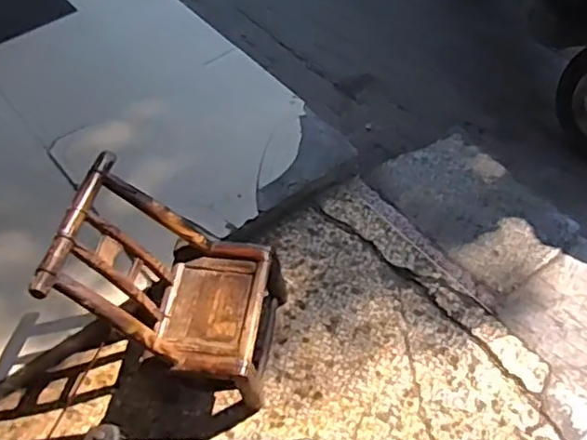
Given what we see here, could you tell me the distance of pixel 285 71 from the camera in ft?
7.375

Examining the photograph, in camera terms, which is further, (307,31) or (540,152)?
(307,31)

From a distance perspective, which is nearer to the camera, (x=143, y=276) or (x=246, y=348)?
(x=246, y=348)

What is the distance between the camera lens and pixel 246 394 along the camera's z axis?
4.527ft

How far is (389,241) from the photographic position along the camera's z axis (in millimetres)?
1662

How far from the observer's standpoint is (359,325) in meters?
1.531

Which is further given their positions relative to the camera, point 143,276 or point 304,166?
point 304,166

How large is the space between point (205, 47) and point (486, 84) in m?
0.976

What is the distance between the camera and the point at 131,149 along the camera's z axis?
1.756 metres

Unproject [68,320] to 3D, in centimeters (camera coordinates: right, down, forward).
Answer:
(-51.8, 23.2, 148.0)

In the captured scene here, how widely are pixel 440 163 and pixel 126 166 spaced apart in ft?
2.978

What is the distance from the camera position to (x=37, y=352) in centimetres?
145.9

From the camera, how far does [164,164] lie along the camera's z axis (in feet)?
5.692

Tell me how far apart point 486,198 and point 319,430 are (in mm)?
833

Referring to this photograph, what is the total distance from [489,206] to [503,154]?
441 millimetres

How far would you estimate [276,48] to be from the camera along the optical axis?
7.695ft

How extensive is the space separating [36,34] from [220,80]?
2.100ft

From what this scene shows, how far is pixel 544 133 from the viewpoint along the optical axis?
2026mm

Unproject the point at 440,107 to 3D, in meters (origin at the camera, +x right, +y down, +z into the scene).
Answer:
(0.512, -0.392, 2.150)

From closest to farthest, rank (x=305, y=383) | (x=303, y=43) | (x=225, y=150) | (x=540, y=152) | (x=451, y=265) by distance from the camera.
(x=305, y=383)
(x=451, y=265)
(x=225, y=150)
(x=540, y=152)
(x=303, y=43)

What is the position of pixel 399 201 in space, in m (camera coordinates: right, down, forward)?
(0.309, -0.054, 1.801)

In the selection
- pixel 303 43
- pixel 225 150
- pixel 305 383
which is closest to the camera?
pixel 305 383

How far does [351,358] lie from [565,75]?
116.0 centimetres
